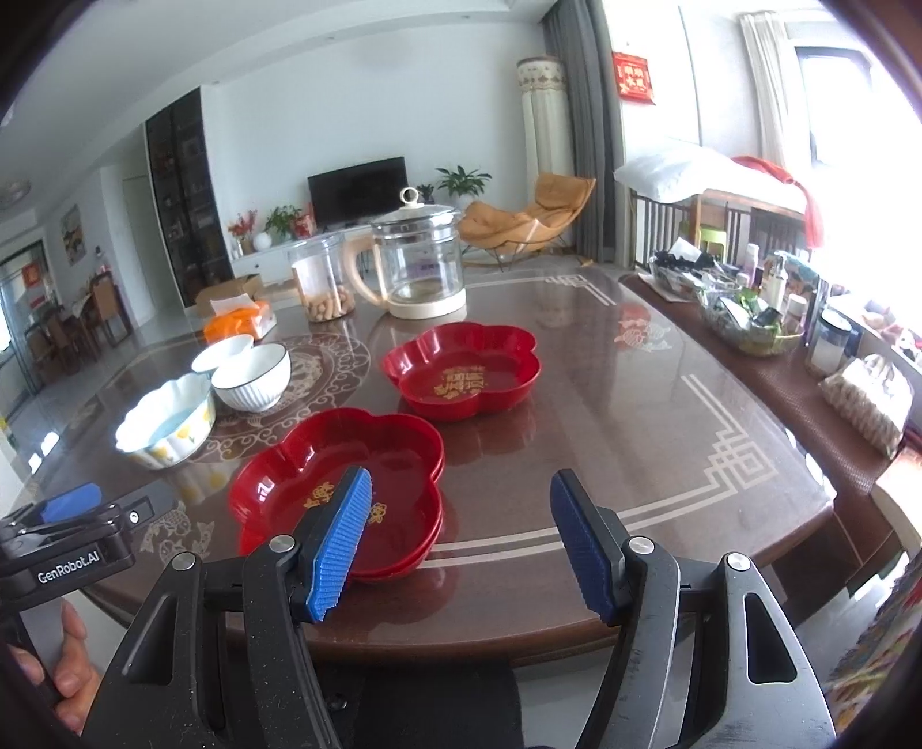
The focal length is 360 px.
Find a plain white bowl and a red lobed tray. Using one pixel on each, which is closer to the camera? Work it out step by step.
Plain white bowl: at (251, 383), depth ≈ 36.7 cm
Red lobed tray: at (462, 370), depth ≈ 43.6 cm
Compare the depths: 36.7 < 43.6
Answer: plain white bowl
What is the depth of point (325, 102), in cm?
222.2
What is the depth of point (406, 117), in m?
2.372
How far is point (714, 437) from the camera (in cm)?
28.8
